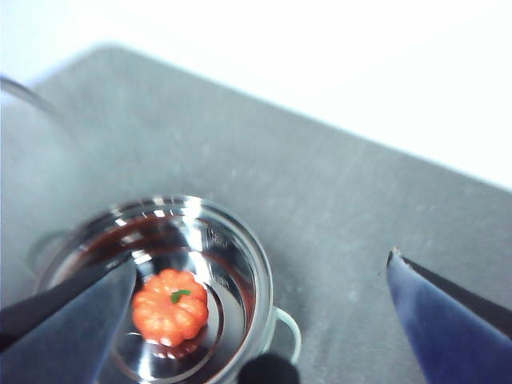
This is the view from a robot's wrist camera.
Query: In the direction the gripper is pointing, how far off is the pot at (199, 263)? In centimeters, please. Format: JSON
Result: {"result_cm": 28.7}
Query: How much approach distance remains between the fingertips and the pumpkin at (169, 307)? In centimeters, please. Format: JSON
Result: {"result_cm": 18.7}
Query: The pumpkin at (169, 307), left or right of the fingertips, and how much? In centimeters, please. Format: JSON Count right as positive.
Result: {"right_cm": -9.5}
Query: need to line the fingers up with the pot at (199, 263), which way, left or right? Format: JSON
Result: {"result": "left"}
